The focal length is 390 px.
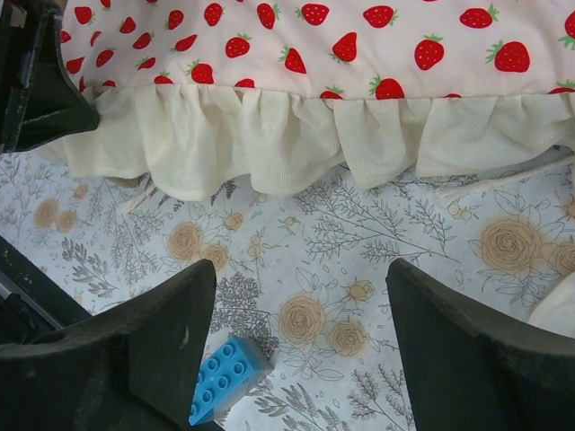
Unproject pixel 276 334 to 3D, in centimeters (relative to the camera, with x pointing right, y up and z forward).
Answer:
(-0.9, -10.0, 32.6)

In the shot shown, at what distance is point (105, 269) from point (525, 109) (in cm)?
40.3

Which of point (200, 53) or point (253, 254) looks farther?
point (253, 254)

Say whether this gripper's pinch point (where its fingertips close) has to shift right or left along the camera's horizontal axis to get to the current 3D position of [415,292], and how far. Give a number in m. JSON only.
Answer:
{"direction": "right", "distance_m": 0.032}

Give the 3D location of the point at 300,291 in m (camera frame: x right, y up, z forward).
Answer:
(0.011, -0.065, 0.330)

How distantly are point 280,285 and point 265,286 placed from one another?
14mm

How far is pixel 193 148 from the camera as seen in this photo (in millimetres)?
282

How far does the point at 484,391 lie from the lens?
6.8 cm

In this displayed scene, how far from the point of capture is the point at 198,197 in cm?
30.4

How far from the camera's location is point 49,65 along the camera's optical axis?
0.242 meters

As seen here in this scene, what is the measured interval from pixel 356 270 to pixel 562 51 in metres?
0.200

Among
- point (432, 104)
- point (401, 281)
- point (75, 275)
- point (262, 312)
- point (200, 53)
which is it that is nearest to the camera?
point (401, 281)

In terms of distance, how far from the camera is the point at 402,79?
21.9 centimetres

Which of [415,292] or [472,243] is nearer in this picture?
[415,292]

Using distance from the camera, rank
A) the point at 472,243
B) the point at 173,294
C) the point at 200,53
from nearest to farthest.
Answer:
the point at 173,294 < the point at 200,53 < the point at 472,243

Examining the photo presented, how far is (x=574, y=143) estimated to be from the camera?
215 mm

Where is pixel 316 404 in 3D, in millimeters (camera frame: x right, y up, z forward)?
(23, -146, 295)

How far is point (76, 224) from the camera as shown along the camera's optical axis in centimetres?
45.8

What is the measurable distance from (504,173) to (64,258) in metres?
0.456

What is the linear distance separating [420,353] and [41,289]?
0.477 metres

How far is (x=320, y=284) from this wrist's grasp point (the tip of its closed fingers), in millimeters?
182

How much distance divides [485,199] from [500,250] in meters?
0.041

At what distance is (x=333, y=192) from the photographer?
1.143ft

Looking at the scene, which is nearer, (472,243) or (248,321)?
(472,243)

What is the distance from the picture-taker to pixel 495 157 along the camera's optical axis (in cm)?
23.6

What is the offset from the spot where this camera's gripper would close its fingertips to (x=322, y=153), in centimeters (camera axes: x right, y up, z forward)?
(1.9, 6.4, 12.4)

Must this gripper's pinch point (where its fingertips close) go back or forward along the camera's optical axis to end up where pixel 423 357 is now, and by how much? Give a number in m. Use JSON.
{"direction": "back", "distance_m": 0.045}
